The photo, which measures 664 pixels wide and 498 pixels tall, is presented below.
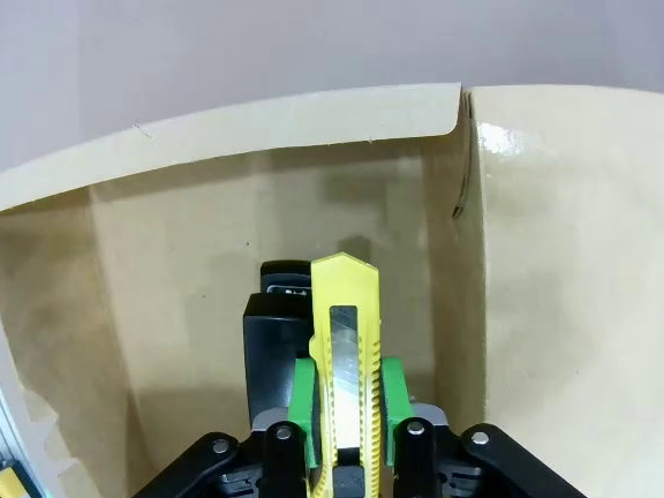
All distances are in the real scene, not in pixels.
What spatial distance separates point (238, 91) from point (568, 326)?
17.7cm

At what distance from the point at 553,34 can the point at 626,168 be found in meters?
0.117

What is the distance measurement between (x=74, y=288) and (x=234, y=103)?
12.3cm

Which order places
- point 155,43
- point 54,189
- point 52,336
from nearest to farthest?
point 54,189 < point 52,336 < point 155,43

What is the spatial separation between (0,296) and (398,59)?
206 mm

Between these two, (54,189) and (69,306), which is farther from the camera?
(69,306)

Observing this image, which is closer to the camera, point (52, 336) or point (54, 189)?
point (54, 189)

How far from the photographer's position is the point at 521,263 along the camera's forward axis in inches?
4.50

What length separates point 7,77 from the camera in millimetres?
195

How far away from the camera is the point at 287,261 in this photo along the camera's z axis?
0.199 meters

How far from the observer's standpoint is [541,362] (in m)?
0.120

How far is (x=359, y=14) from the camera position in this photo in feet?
0.601

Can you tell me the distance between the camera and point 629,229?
110 millimetres

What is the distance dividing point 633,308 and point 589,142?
2.33 inches

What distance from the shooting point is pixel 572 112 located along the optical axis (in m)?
0.104

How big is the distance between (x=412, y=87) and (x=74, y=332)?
187 millimetres

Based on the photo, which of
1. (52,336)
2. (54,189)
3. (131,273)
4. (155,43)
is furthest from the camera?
(131,273)

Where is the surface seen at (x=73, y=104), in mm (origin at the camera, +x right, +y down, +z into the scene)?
(-149, -84, 198)

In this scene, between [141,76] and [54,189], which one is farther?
[141,76]

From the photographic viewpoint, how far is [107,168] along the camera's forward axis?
0.118 metres

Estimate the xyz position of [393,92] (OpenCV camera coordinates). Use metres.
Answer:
(0.017, -0.044, 0.110)

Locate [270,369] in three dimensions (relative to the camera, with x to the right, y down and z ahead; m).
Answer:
(-0.025, 0.048, 0.162)

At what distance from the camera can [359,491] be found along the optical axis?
5.89 inches
